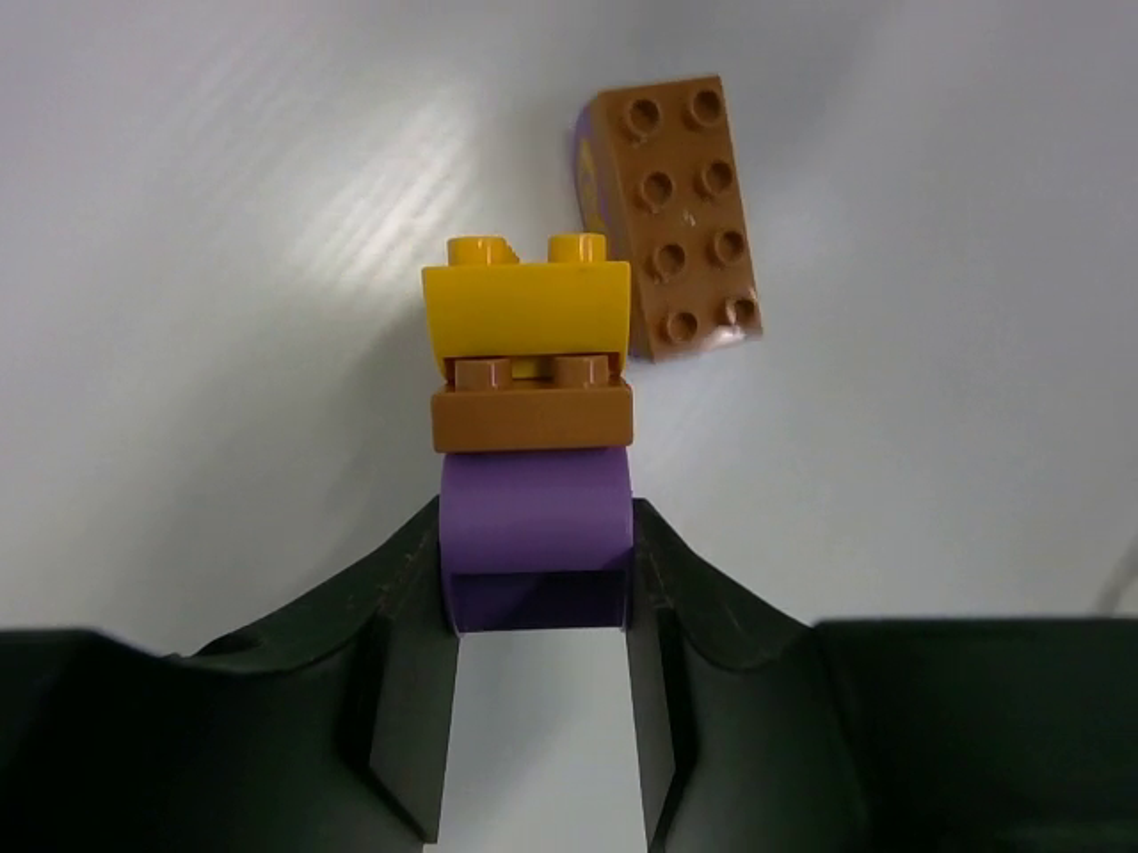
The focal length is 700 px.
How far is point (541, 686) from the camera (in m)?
0.197
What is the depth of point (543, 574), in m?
0.119
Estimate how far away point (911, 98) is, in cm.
21.4
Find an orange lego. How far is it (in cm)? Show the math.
Pixel: (653, 155)
Edge pixels: (641, 87), (685, 352)
Span in pixels = √((685 - 641)² + (352 - 87)²) = 269 px
Real span ≈ 6.1 cm
Depth = focal length × real span / span in pixels = 700 × 6.1 / 269 = 15.9 cm
